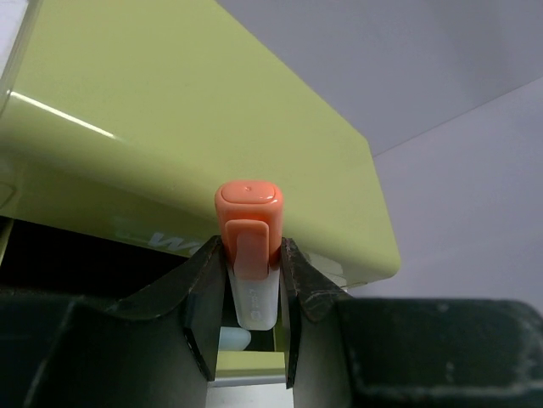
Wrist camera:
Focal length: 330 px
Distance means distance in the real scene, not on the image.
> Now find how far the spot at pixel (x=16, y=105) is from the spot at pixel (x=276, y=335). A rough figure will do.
About 27 cm
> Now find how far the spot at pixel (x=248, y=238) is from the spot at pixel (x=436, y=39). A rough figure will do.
About 50 cm
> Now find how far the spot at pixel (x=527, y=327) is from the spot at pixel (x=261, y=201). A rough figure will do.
About 9 cm
